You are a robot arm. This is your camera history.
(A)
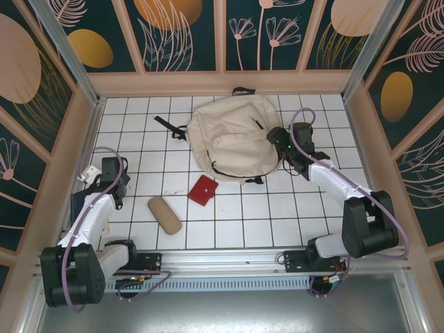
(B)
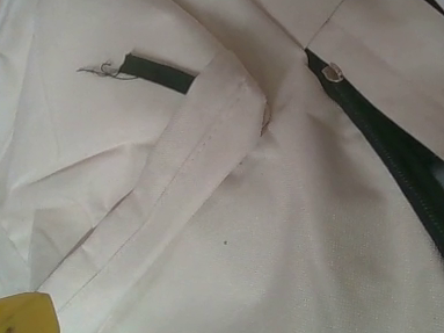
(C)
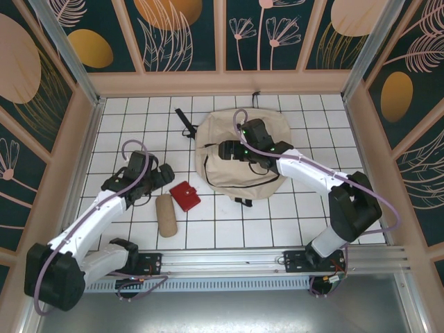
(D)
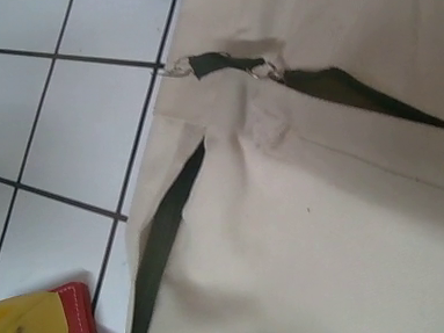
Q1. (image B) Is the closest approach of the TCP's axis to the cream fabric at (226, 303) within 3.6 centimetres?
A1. no

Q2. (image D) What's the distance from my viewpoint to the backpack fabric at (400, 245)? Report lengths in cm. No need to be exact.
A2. Approximately 18 centimetres.

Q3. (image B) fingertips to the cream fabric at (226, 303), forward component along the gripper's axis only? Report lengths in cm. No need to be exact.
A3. About 9 centimetres.

